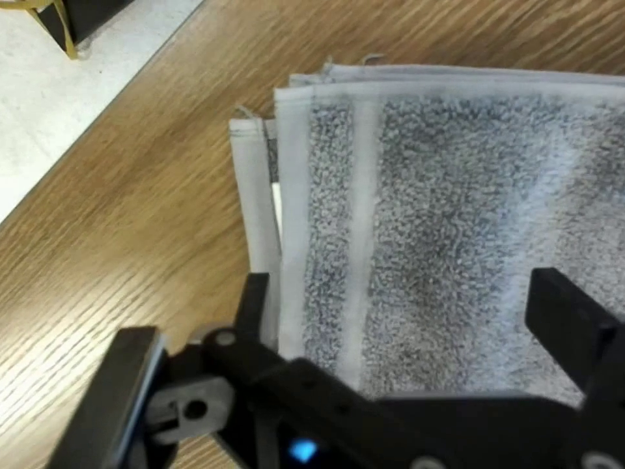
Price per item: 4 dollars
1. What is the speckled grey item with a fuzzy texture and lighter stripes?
It looks like a terry cloth towel.
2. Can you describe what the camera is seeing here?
Grey cloth with pale borders lies folded or stacked on a brown wood-grain surface. Black gripper parts with a small blue light reach in from the bottom and right edges. A pale floor and something yellow show in the top left corner.
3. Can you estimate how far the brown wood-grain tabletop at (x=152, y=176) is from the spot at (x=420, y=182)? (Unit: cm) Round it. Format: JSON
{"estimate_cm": 12}
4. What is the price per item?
4 dollars
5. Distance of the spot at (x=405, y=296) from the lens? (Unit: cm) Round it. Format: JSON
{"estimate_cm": 23}
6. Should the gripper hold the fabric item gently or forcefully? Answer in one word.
Gently
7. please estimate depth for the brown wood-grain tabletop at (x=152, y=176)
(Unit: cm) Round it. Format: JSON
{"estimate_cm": 22}
